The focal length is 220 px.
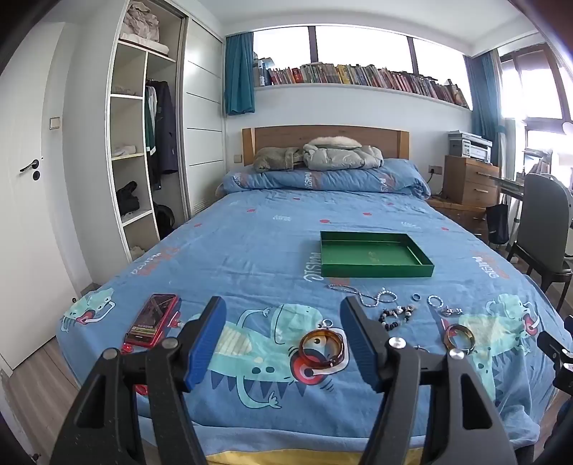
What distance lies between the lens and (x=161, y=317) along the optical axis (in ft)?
1.31

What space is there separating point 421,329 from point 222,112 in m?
2.29

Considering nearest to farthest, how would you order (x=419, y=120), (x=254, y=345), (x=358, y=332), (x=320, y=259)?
(x=358, y=332), (x=254, y=345), (x=320, y=259), (x=419, y=120)

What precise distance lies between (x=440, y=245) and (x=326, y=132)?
151.1cm

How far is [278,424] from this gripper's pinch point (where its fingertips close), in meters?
0.23

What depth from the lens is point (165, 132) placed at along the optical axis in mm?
1214

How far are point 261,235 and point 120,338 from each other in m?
0.55

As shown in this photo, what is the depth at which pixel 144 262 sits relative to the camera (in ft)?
2.08

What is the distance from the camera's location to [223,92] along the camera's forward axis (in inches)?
70.35

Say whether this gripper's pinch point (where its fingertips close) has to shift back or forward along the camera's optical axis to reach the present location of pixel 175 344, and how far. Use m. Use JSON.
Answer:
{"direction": "back", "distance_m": 0.058}

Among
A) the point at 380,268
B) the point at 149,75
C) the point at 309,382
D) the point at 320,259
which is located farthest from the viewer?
the point at 149,75

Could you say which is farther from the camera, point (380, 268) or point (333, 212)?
point (333, 212)

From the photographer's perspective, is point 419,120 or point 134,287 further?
point 419,120

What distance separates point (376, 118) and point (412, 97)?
480 millimetres

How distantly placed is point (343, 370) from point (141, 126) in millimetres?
1510

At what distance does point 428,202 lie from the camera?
5.064ft

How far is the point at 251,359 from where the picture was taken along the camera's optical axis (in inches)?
12.45

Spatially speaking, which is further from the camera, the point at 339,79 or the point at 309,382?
the point at 339,79

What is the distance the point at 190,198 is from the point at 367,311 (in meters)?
1.51

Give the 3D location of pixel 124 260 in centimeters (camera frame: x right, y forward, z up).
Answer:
(-84.1, 93.5, -10.1)

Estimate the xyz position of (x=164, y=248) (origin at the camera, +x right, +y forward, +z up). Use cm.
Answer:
(-43.6, 72.3, -2.8)

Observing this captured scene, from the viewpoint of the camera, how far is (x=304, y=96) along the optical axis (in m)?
1.71

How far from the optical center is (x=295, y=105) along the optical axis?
1.76m

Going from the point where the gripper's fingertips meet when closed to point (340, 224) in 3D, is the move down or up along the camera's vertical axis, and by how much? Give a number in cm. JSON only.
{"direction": "up", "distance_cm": 9.8}

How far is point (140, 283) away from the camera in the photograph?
51.7 centimetres

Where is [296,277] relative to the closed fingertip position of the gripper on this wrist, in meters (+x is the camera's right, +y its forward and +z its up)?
(0.031, 0.385, -0.050)

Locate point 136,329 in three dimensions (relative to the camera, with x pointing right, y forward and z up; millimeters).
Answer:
(-309, 358, -186)
